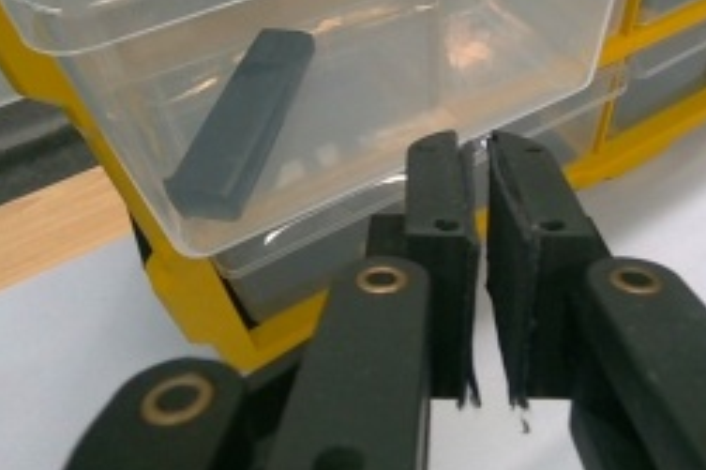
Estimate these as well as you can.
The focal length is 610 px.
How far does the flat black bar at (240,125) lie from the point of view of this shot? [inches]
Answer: Its depth is about 4.7 in.
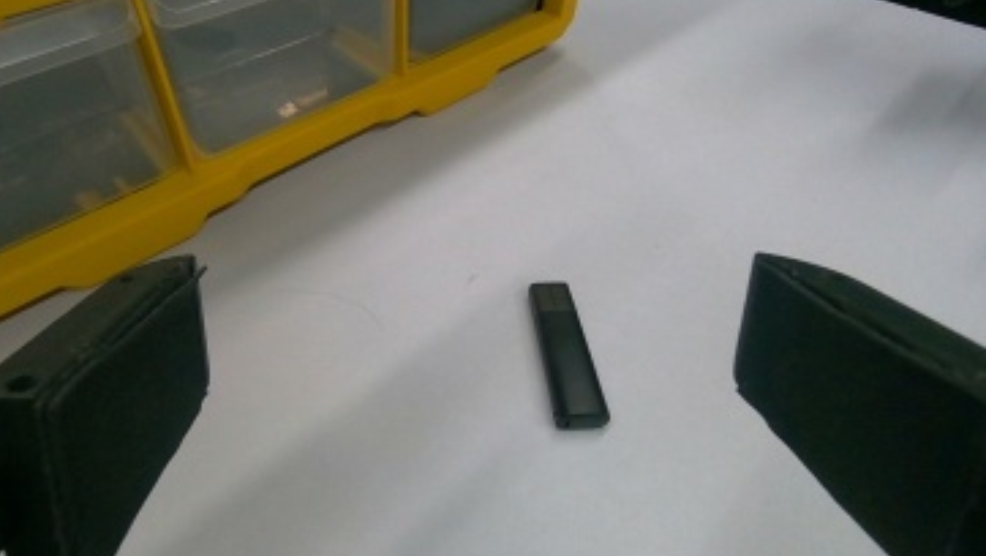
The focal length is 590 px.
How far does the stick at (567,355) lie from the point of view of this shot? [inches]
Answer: Its depth is about 8.4 in.
